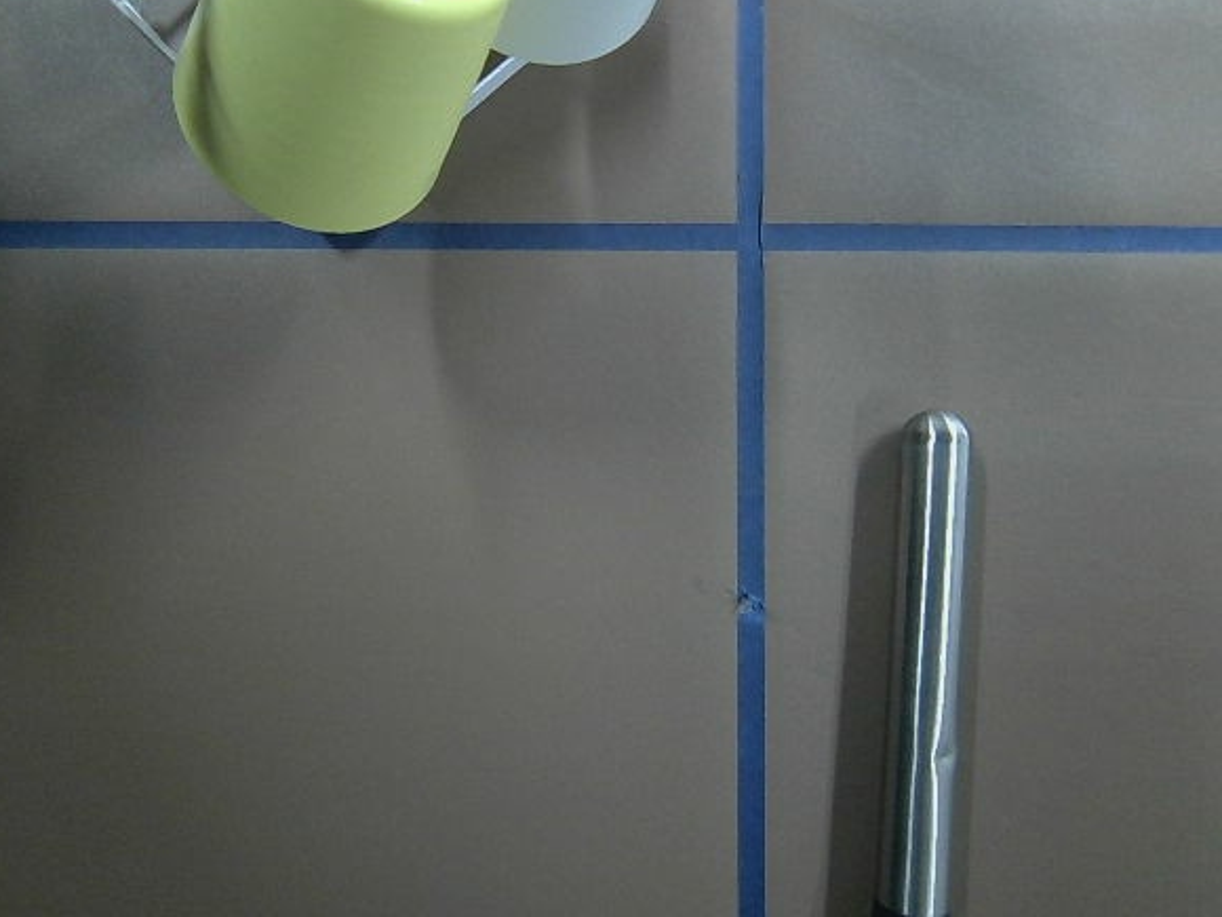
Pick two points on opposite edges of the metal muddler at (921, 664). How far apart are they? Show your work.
Real size ≈ 2.1 cm
Endpoints: (895, 663), (958, 666)
Apparent size = √((958 - 895)² + (666 - 663)²) = 63 px
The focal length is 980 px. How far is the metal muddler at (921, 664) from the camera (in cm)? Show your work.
Depth = focal length · real size / apparent size = 980 · 2.1 / 63 = 32.7 cm
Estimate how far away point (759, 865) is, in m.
0.354
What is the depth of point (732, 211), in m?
0.356
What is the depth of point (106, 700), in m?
0.349
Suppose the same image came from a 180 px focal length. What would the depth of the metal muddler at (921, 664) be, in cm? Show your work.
Depth = focal length · real size / apparent size = 180 · 2.1 / 63 = 6.0 cm
